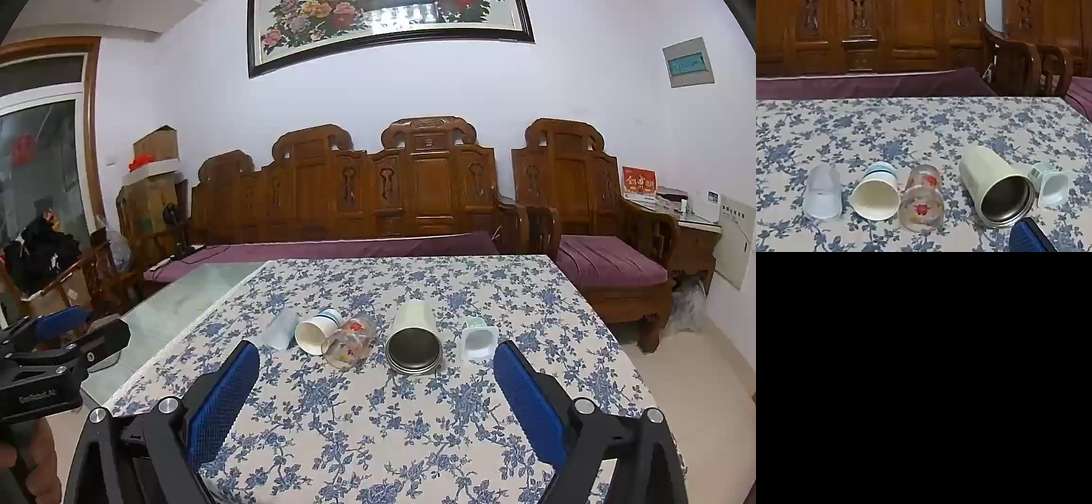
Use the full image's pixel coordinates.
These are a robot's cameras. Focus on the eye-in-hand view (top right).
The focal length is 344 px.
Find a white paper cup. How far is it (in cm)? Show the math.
Pixel: (876, 193)
Edges: (861, 180), (899, 206)
Size in the image = √((899 - 861)² + (206 - 180)²) = 46 px
Real size ≈ 6.8 cm
Distance = focal length · real size / size in the image = 344 · 6.8 / 46 = 50.9 cm
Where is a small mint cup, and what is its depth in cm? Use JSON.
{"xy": [1051, 182], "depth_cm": 51.2}
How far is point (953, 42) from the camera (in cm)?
154.3
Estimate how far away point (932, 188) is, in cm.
48.2
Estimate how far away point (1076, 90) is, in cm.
127.8
